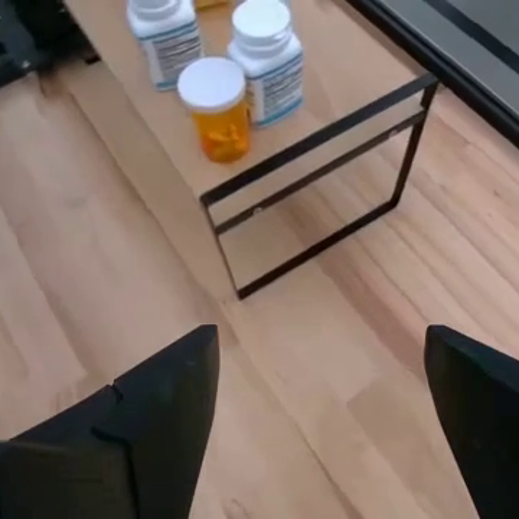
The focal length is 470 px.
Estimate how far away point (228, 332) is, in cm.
46.3
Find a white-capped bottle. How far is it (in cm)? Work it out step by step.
Location: (176, 48)
Edge pixels: (142, 46), (199, 33)
Apparent size = sqrt((199 - 142)^2 + (46 - 33)^2) = 58 px
Physical size ≈ 4.6 cm
Depth = focal length * physical size / apparent size = 470 * 4.6 / 58 = 37.3 cm
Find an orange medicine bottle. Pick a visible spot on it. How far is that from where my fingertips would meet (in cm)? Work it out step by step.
Where the fingertips would meet: at (329, 342), depth ≈ 10.9 cm
Orange medicine bottle: at (211, 80), depth ≈ 31.5 cm
Ahead = object depth - fingertip depth = 31.5 - 10.9 = 20.6 cm
Right of the fingertips ≈ -5.9 cm
Down from the fingertips ≈ -14.1 cm
Distance = sqrt(ahead^2 + right^2 + down^2) = sqrt(20.6^2 + (-5.9)^2 + (-14.1)^2) = 25.7 cm
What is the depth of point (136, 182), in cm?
54.0
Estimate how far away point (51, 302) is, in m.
0.484
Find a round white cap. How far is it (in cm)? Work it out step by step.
Location: (265, 29)
Edge pixels: (232, 23), (290, 23)
Apparent size = 290 - 232 = 58 px
Physical size ≈ 3.9 cm
Depth = focal length * physical size / apparent size = 470 * 3.9 / 58 = 31.6 cm
